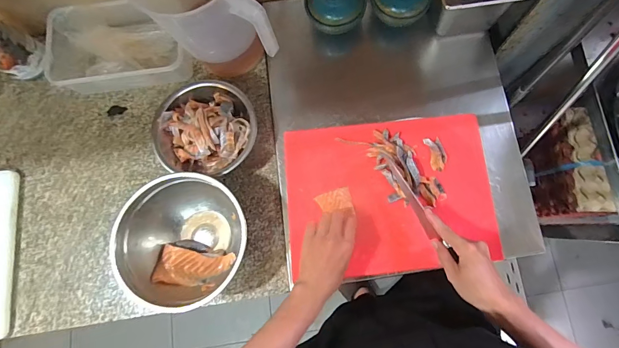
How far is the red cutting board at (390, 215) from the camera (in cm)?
65.5
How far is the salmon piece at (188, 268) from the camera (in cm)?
61.5
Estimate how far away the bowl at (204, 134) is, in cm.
64.8
